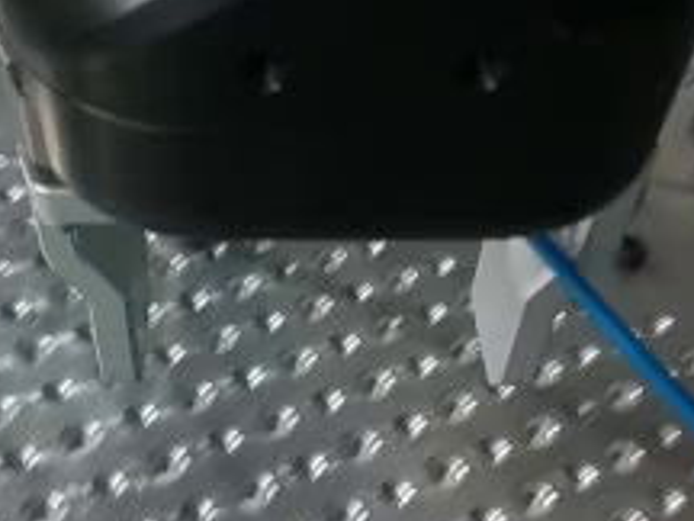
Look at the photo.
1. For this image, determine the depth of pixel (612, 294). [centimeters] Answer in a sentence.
Pixel (612, 294) lies at roughly 28.3 centimeters from the camera.
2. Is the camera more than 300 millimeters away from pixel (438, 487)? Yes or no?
No.
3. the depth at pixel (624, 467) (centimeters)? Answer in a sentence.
Seen from the camera, pixel (624, 467) lies at a depth of 23.6 centimeters.
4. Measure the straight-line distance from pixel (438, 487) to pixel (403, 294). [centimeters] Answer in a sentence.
As the crow flies, pixel (438, 487) to pixel (403, 294) is 6.2 centimeters.
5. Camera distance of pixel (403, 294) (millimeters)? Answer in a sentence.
The depth of pixel (403, 294) is 266 millimeters.
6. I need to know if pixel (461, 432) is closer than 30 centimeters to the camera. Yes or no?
Yes.
